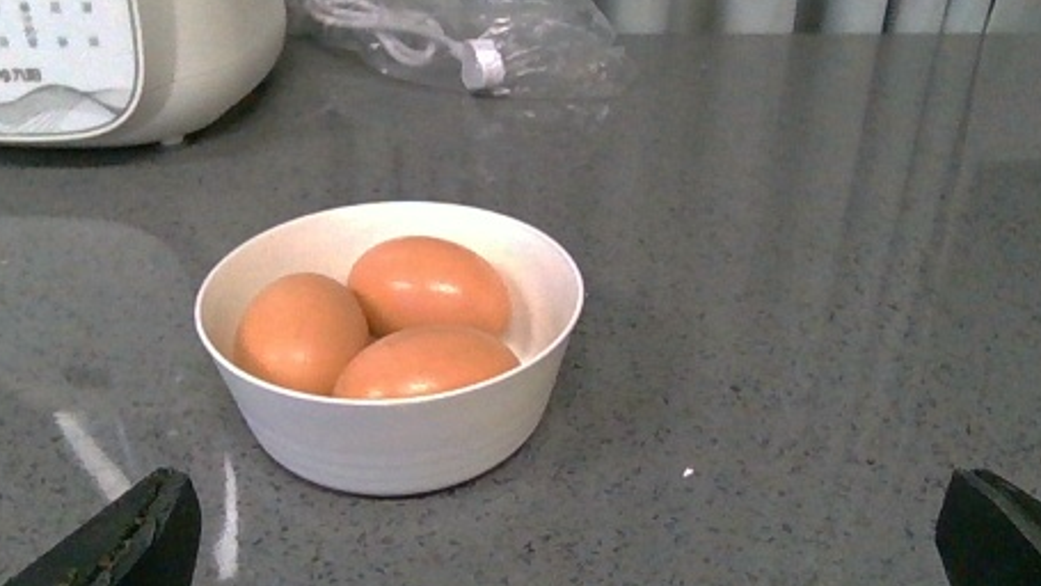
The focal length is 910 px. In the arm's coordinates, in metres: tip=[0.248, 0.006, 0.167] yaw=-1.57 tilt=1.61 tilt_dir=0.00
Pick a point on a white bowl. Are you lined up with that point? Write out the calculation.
White bowl: at (390, 417)
Going straight down, the gripper lands: below the picture
Offset right in the picture ~ -0.034 m
Offset up in the picture ~ 0.115 m
Picture right, in the arm's axes = (cos(yaw), sin(yaw)) = (cos(-1.57), sin(-1.57)) = (0.001, -1.000)
Picture up, in the arm's axes = (-sin(yaw), cos(yaw)) = (1.000, 0.001)
Move = offset right * picture right + offset up * picture up = -0.034 * (0.001, -1.000) + 0.115 * (1.000, 0.001) = (0.115, 0.034) m
New position = tip + move = (0.248, 0.006) + (0.115, 0.034) = (0.363, 0.040) m
Distance to move = sqrt(0.115**2 + 0.034**2) = 0.120 m
Lined up (within 0.02 m)? 0.120 >= 0.02, so no
